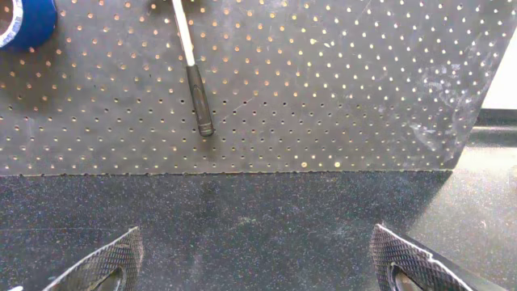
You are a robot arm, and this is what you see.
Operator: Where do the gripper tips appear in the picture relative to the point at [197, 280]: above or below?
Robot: Above.
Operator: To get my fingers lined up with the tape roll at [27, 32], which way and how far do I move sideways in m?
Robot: 0.214 meters to the left.
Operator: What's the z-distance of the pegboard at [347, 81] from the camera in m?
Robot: Roughly 0.339 meters.
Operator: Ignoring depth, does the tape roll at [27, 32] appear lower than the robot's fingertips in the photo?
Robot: No.
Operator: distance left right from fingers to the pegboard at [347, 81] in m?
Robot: 0.111 meters to the right.
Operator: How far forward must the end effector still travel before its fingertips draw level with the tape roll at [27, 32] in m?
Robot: Roughly 0.185 meters.
